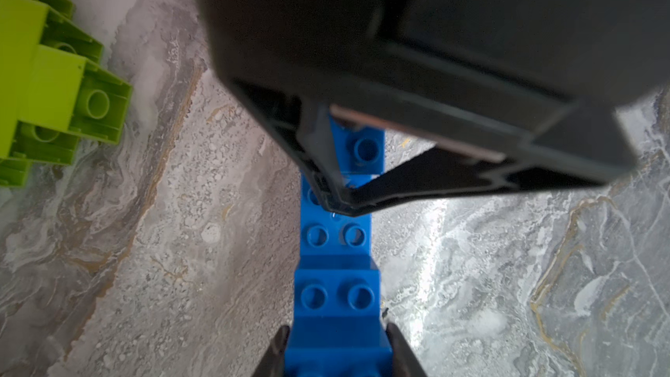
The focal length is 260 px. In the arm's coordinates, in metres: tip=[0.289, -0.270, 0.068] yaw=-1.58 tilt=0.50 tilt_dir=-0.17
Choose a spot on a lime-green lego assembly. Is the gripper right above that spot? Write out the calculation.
Lime-green lego assembly: at (27, 79)
Going straight down, the gripper lands at: (339, 336)
Error right in the picture ≈ -0.128 m
Error up in the picture ≈ 0.093 m
Picture right, in the arm's axes = (cos(yaw), sin(yaw)) = (cos(-1.58), sin(-1.58)) = (-0.009, -1.000)
Picture up, in the arm's axes = (-sin(yaw), cos(yaw)) = (1.000, -0.009)
Move = error right × picture right + error up × picture up = -0.128 × (-0.009, -1.000) + 0.093 × (1.000, -0.009) = (0.094, 0.127) m
Target = tip + move = (0.289, -0.270) + (0.094, 0.127) = (0.383, -0.143) m
Distance to move = √(0.094² + 0.127²) = 0.158 m
Lined up (within 0.02 m)? 0.158 ≥ 0.02, so no
